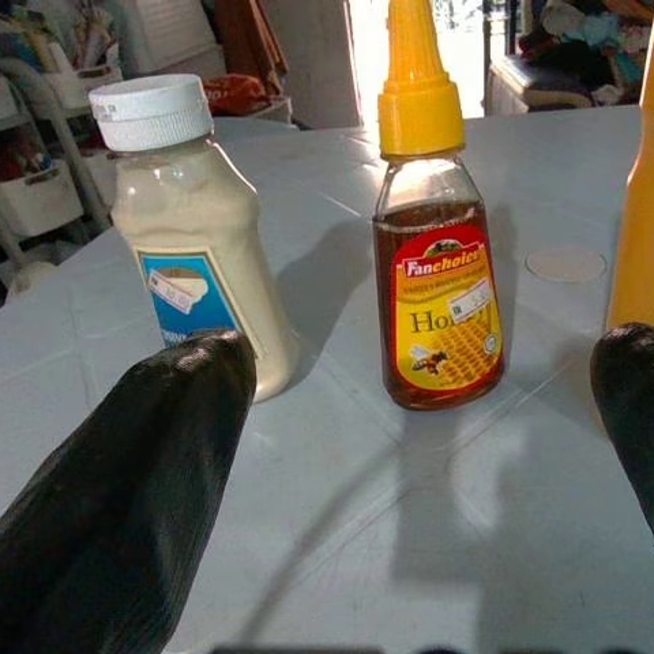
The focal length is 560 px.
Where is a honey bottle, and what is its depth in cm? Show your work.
Pixel: (436, 273)
Endpoints: (376, 207), (481, 200)
Apparent size = √((481 − 376)² + (207 − 200)²) = 105 px
Actual size ≈ 4.1 cm
Depth = focal length × actual size / apparent size = 560 × 4.1 / 105 = 21.9 cm
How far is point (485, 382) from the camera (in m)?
0.248
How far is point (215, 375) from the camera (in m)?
0.085
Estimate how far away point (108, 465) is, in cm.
6.3
